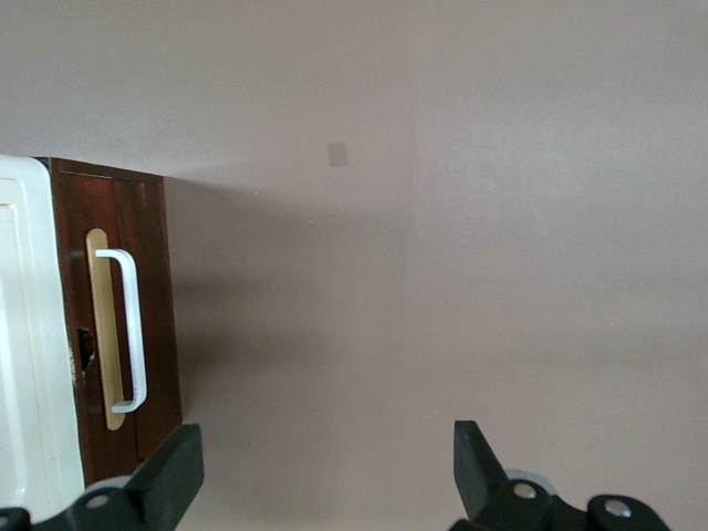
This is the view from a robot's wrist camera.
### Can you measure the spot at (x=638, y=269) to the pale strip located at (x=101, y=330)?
Around 65.1 centimeters.

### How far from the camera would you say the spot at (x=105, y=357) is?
Around 43.0 centimeters.

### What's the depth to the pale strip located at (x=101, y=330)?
Around 42.3 centimeters.

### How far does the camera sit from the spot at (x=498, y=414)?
Around 60.2 centimeters.

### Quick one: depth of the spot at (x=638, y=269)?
Around 57.0 centimeters.

